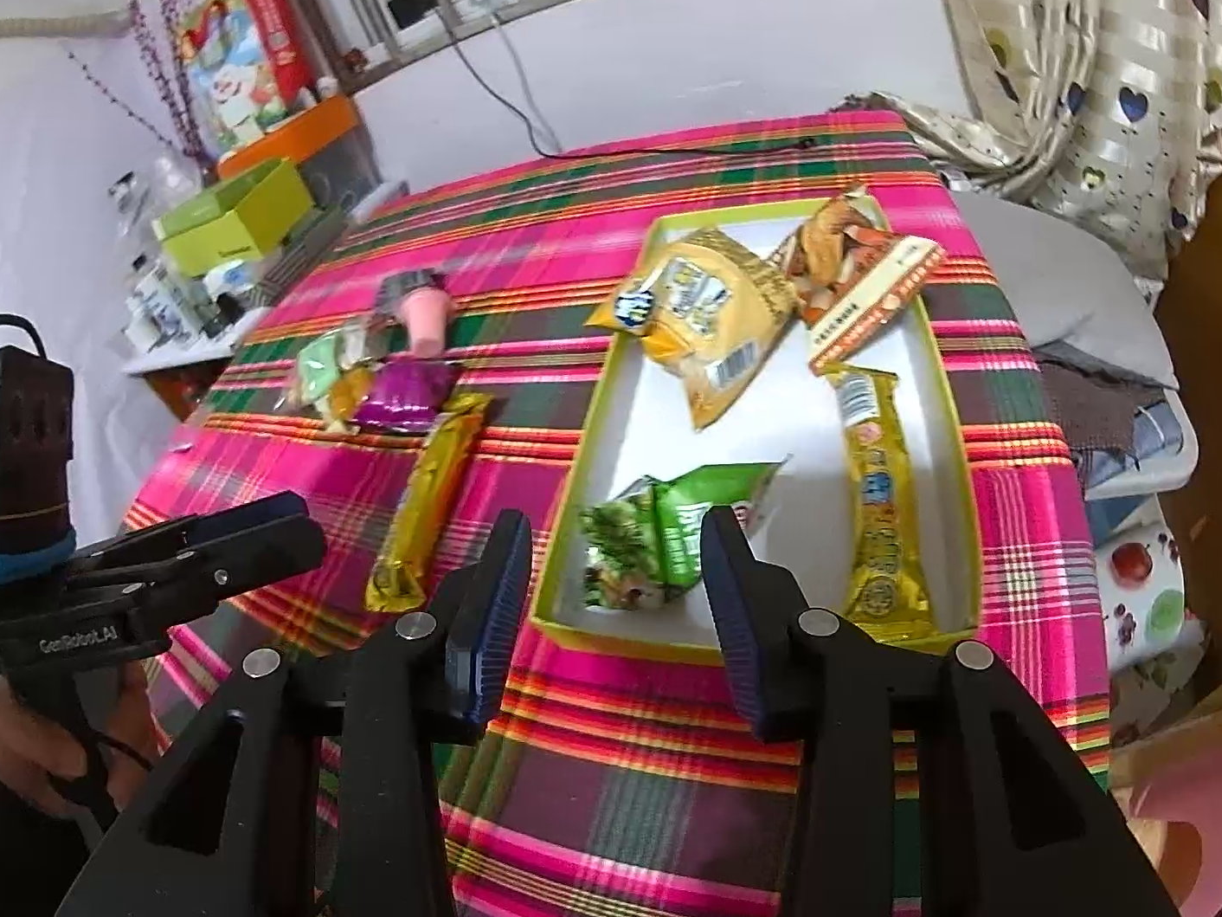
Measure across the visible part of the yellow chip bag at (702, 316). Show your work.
Physical size: about 7.7 cm
Edge pixels: (646, 261), (757, 369)
Apparent size = sqrt((757 - 646)^2 + (369 - 261)^2) = 155 px
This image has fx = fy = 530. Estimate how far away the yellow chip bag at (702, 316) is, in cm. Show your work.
Depth = focal length * physical size / apparent size = 530 * 7.7 / 155 = 26.3 cm
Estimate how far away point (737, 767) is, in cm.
14.3
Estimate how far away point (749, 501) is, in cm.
17.4
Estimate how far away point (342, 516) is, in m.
0.289
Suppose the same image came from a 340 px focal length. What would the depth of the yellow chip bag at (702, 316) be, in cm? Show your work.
Depth = focal length * physical size / apparent size = 340 * 7.7 / 155 = 16.9 cm
